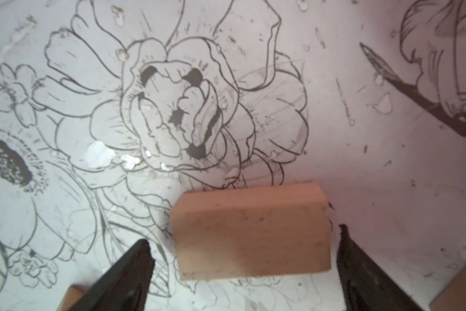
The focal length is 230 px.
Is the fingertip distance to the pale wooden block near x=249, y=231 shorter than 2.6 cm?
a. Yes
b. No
a

